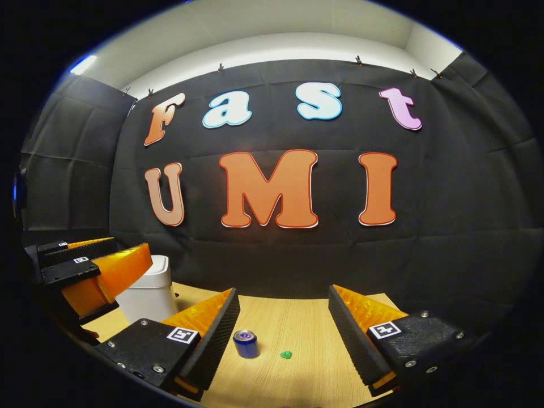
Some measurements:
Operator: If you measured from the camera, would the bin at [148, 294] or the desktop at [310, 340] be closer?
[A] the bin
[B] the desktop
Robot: [A]
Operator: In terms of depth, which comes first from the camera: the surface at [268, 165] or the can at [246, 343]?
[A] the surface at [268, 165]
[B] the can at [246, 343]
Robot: [B]
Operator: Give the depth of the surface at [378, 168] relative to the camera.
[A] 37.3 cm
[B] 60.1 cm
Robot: [B]
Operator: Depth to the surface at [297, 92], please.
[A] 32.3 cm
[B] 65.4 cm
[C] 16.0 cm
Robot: [B]
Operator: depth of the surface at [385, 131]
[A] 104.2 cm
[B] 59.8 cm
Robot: [B]
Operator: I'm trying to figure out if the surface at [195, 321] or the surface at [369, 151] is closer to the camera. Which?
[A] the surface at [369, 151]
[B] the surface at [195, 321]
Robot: [B]
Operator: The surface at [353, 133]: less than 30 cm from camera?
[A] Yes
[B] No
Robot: [B]
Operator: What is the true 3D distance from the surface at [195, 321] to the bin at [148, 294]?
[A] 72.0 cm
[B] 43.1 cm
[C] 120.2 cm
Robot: [B]
